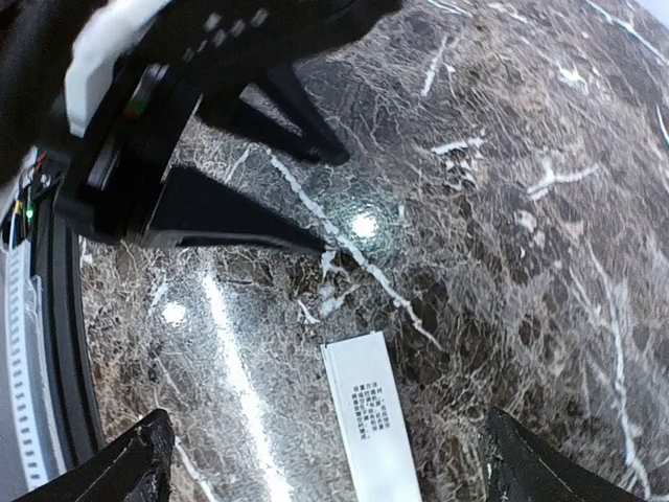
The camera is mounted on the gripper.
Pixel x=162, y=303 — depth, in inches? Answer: 9 in
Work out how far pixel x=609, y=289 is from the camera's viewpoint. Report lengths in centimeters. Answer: 18 cm
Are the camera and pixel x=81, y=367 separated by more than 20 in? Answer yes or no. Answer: no
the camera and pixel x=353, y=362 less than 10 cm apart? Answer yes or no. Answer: no
